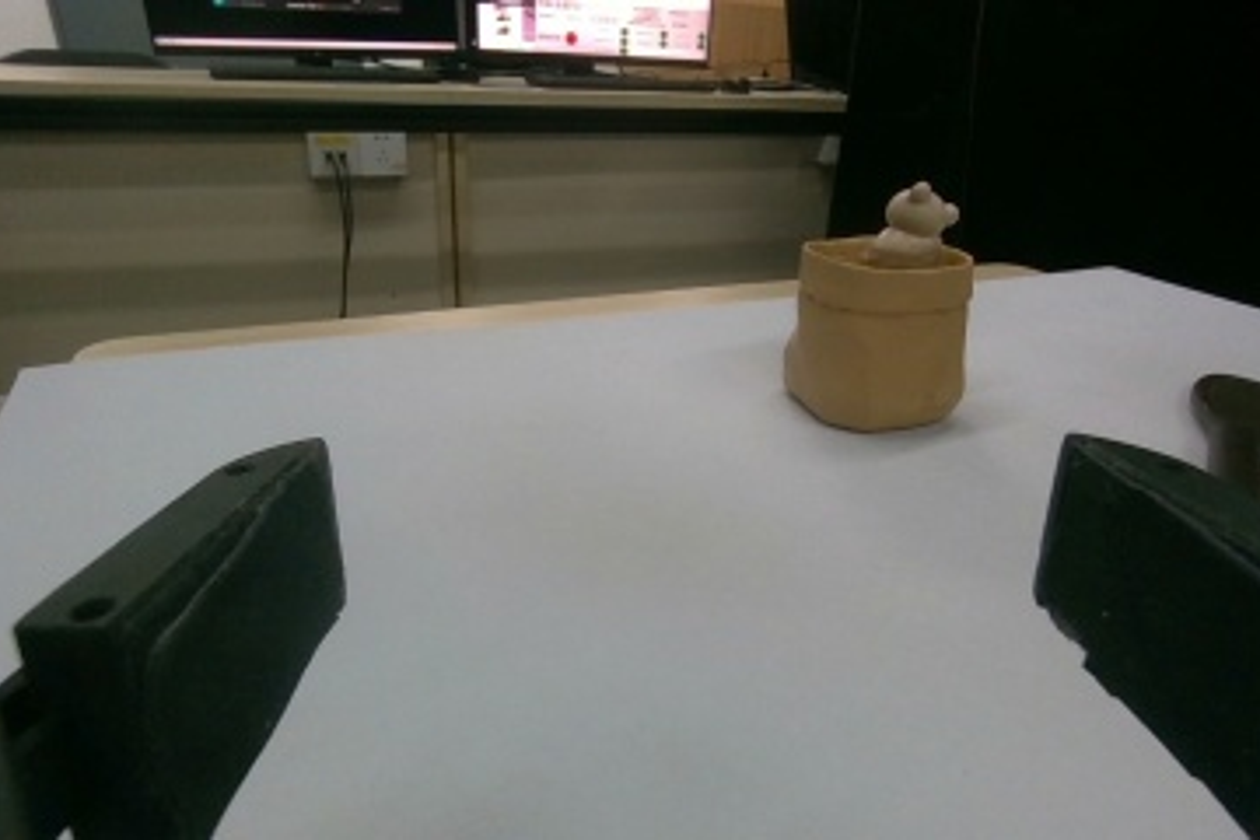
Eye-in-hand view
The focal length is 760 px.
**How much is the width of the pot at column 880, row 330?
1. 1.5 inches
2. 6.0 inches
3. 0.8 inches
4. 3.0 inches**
4

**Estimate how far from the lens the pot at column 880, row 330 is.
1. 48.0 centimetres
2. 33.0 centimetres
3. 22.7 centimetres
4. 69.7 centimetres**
2

